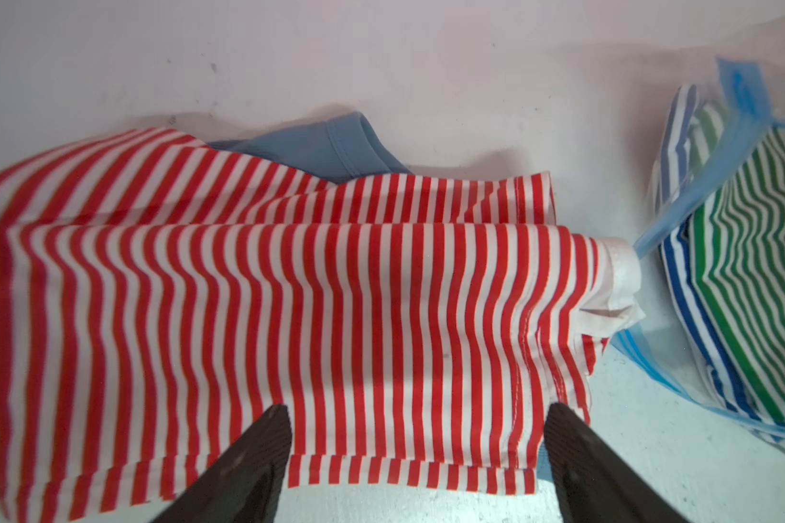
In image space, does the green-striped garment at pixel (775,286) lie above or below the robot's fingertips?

Above.

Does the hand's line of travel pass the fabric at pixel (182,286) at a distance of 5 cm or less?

Nope.

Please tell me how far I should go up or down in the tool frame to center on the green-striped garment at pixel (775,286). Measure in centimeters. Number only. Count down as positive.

3

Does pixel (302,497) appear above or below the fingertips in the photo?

Below.

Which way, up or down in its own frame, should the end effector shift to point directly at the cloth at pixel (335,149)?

up

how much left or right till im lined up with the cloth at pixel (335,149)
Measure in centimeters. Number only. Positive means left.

5

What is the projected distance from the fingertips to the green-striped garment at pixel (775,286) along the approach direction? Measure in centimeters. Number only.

11

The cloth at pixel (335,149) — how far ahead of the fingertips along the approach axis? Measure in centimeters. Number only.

12

